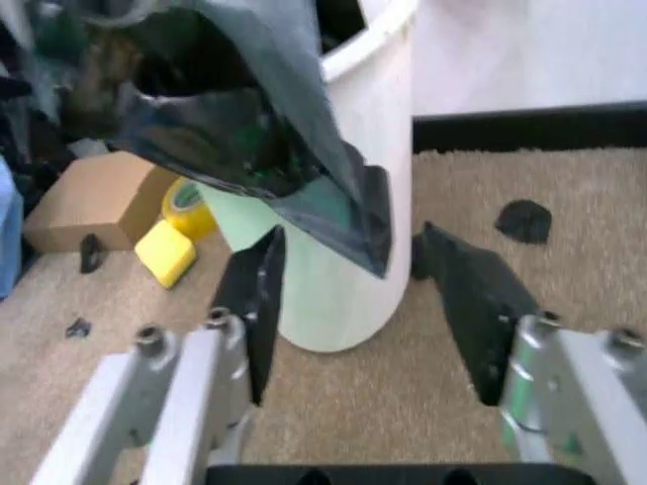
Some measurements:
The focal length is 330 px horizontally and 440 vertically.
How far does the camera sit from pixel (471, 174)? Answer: approximately 19.7 in
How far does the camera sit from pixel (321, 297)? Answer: approximately 12.9 in
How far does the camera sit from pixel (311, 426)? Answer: approximately 14.3 in
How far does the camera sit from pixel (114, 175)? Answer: approximately 27.6 in
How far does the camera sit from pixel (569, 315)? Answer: approximately 13.8 in
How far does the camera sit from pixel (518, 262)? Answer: approximately 15.8 in
